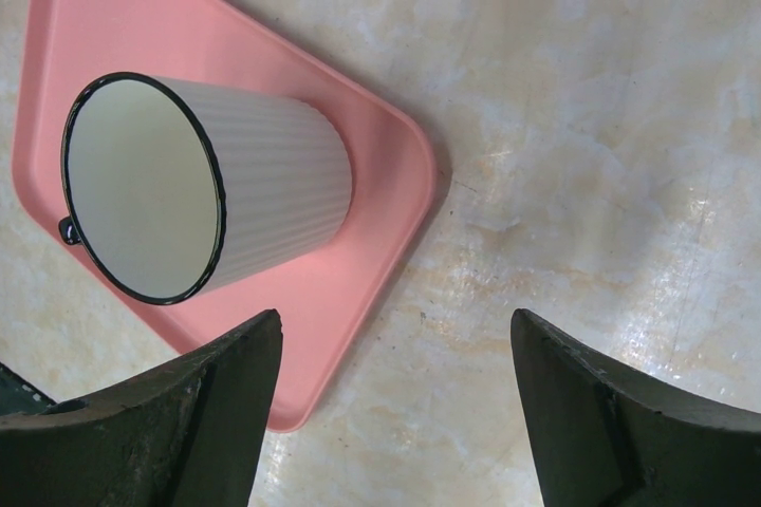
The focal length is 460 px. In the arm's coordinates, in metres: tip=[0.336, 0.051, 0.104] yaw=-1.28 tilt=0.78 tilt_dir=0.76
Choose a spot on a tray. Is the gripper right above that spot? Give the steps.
Tray: pixel (188, 39)
Going straight down, the gripper lands at: (470, 266)
Offset right in the image ≈ -0.175 m
Offset up in the image ≈ 0.122 m
Image right, in the arm's axes = (cos(yaw), sin(yaw)) = (cos(-1.28), sin(-1.28)) = (0.287, -0.958)
Image up, in the arm's axes = (-sin(yaw), cos(yaw)) = (0.958, 0.287)
Move = offset right × image right + offset up × image up = -0.175 × (0.287, -0.958) + 0.122 × (0.958, 0.287) = (0.067, 0.203) m
Target = tip + move = (0.336, 0.051) + (0.067, 0.203) = (0.403, 0.254) m
Distance to move = √(0.067² + 0.203²) = 0.214 m
Lined up (within 0.02 m)? 0.214 ≥ 0.02, so no
